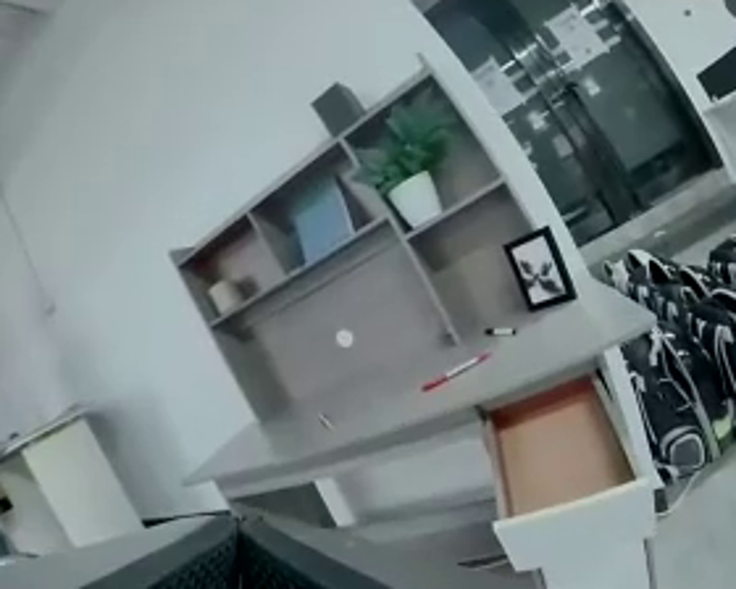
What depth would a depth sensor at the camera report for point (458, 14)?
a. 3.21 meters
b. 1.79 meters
a. 3.21 meters

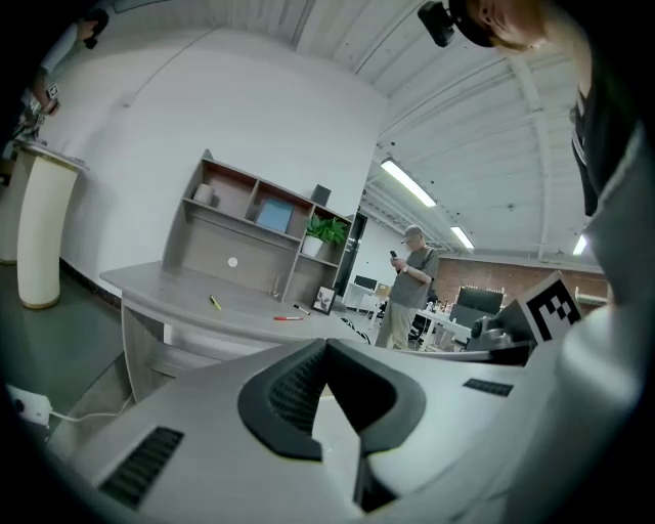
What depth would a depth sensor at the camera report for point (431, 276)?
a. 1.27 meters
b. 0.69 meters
a. 1.27 meters

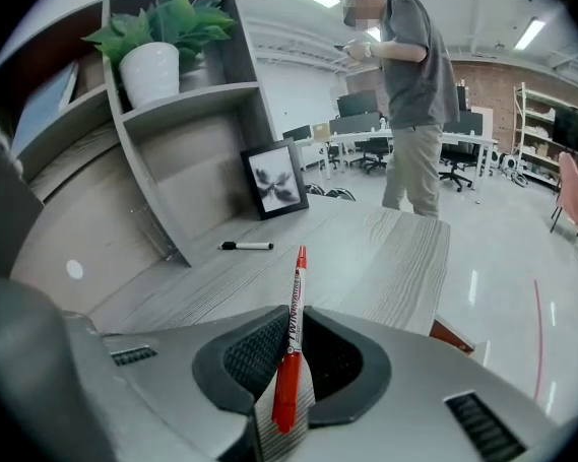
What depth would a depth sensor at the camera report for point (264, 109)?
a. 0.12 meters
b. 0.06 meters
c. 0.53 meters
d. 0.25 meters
d. 0.25 meters

